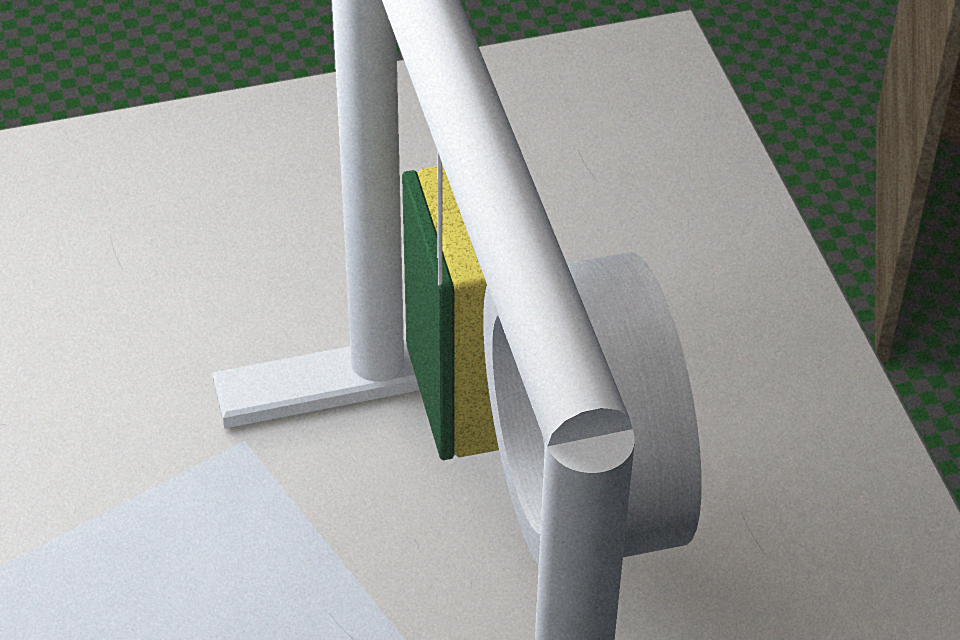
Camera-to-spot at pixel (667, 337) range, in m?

0.690

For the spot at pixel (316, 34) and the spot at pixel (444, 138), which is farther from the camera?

spot at pixel (316, 34)

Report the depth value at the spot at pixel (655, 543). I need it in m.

0.713

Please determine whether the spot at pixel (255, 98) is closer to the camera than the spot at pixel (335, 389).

no

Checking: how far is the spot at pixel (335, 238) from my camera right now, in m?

1.127

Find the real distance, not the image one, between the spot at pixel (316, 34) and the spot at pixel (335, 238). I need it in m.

1.578

